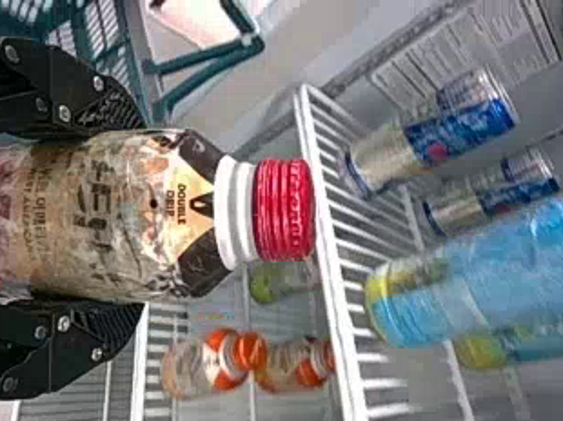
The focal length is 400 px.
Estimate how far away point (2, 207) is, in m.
0.131
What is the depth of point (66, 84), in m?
0.124
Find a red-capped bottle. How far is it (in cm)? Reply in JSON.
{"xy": [298, 367], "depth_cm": 49.5}
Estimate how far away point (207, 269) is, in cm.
12.6
